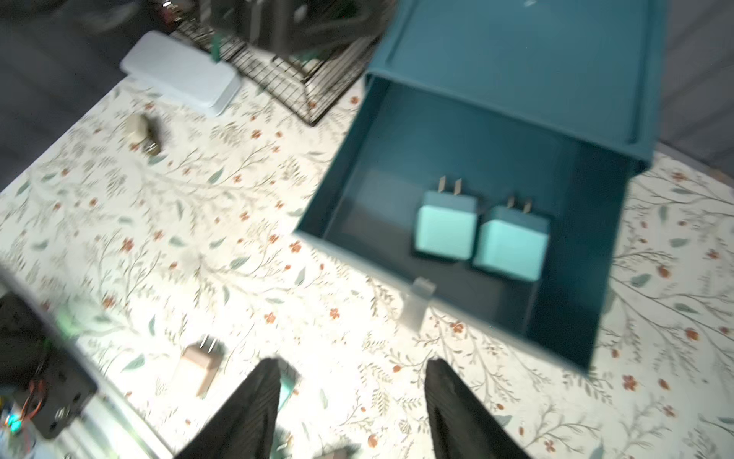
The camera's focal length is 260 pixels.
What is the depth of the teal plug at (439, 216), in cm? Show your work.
True size: about 4.4 cm
Endpoints: (418, 213), (476, 222)
Apparent size = sqrt((476 - 418)^2 + (222 - 213)^2) = 59 px
Distance = focal length * true size / apparent size = 260 * 4.4 / 59 = 19.4 cm
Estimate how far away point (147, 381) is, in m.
0.335
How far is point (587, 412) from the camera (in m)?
0.306
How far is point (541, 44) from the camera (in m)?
0.181
